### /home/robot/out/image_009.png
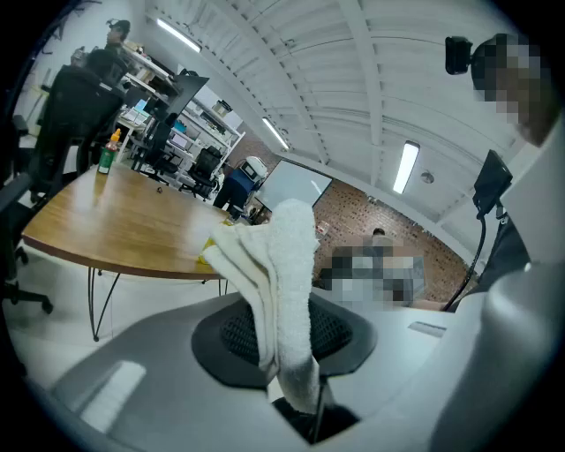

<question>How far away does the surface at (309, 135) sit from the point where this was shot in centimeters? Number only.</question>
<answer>293</answer>
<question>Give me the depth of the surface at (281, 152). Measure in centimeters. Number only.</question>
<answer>467</answer>
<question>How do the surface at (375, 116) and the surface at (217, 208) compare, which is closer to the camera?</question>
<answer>surface at (217, 208)</answer>
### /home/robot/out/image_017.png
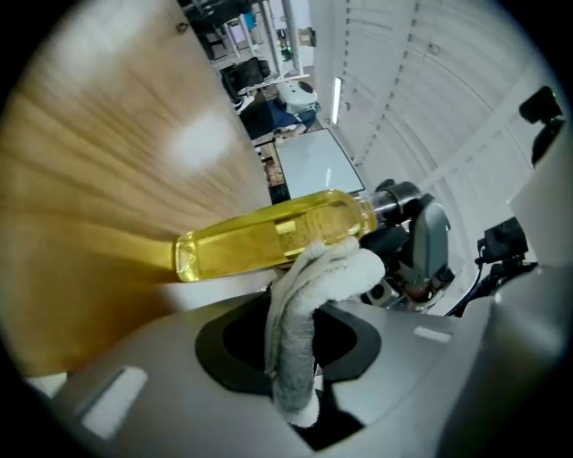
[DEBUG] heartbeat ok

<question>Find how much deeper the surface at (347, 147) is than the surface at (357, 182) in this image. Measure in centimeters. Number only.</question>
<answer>196</answer>
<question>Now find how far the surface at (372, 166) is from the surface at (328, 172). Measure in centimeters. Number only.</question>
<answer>214</answer>
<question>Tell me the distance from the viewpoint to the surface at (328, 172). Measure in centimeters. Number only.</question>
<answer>157</answer>
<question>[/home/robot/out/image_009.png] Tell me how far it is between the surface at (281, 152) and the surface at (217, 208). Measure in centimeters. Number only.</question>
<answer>462</answer>
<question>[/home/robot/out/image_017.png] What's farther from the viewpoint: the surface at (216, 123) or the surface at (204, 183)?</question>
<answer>surface at (216, 123)</answer>
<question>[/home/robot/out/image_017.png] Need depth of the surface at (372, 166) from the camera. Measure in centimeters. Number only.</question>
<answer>280</answer>
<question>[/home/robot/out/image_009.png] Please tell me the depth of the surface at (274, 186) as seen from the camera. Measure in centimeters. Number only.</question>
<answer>223</answer>
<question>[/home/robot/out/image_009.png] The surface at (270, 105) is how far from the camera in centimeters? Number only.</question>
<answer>279</answer>
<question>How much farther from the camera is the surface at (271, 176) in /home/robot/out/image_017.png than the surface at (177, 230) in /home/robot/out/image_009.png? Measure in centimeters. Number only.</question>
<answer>263</answer>
